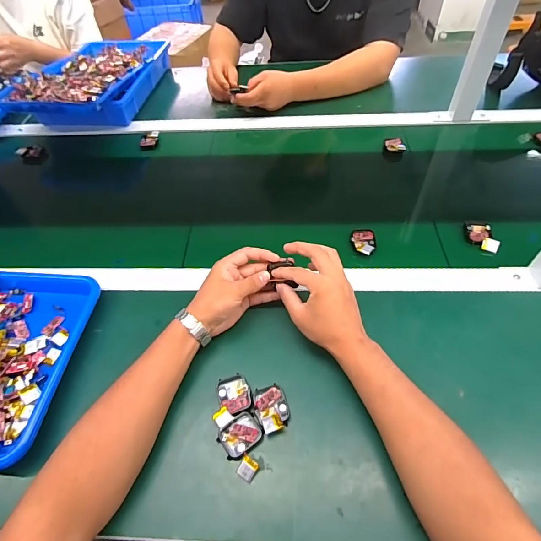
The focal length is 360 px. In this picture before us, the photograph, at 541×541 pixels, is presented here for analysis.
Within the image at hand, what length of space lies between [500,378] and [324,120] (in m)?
0.65

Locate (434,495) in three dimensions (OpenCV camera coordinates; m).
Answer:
(0.145, 0.199, 0.320)

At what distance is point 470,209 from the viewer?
1.09 m

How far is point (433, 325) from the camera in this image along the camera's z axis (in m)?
0.47

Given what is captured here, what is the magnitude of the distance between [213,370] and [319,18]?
0.89 metres

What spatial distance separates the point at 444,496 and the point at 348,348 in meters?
0.15

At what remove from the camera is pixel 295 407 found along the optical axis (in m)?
0.43

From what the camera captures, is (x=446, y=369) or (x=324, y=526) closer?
(x=324, y=526)

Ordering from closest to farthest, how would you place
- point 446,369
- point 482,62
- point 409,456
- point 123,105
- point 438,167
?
point 409,456
point 446,369
point 482,62
point 123,105
point 438,167

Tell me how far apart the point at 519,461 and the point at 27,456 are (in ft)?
1.74

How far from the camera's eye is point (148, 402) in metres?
0.38

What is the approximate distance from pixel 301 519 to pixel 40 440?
302 millimetres

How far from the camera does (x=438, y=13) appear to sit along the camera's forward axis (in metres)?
2.18

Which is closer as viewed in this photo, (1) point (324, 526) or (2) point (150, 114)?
(1) point (324, 526)

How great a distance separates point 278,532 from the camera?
0.35 metres

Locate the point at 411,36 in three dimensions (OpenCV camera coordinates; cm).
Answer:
(93.2, -154.2, 238.3)

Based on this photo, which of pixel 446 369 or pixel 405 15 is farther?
pixel 405 15

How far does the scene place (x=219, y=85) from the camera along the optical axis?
2.664ft

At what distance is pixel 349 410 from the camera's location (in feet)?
1.37

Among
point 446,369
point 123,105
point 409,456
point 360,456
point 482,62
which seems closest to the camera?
point 409,456

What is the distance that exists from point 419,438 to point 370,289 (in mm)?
223

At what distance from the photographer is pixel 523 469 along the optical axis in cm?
37.4

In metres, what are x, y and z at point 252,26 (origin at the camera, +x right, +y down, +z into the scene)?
(-0.049, -0.680, 1.006)
